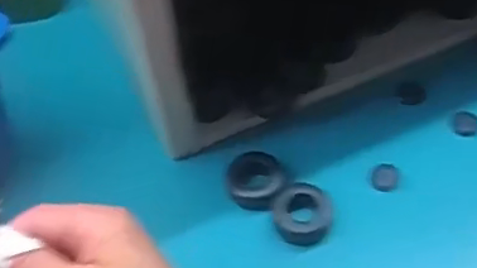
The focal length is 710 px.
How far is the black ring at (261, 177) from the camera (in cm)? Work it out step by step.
Endpoints: (225, 180), (289, 180)
Actual size ≈ 4.1 cm
Apparent size = 289 − 225 = 64 px
Depth = focal length × actual size ÷ apparent size = 710 × 4.1 ÷ 64 = 45.5 cm
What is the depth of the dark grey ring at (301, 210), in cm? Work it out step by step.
Endpoints: (301, 182), (302, 246)
Actual size ≈ 3.9 cm
Apparent size = √((302 − 301)² + (246 − 182)²) = 64 px
Depth = focal length × actual size ÷ apparent size = 710 × 3.9 ÷ 64 = 43.3 cm
